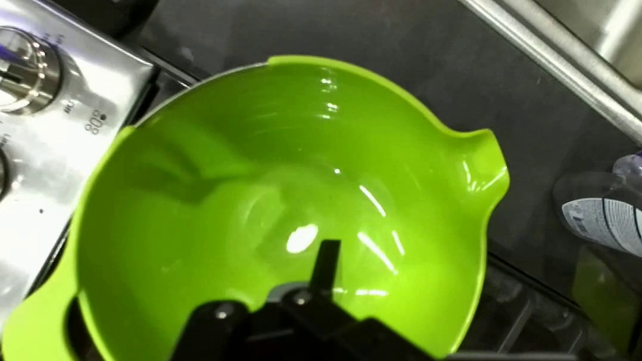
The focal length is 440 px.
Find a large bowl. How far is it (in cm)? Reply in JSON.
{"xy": [271, 190], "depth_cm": 26.8}
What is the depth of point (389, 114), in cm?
21.8
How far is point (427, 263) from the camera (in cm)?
26.8
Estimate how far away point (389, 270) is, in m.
0.282
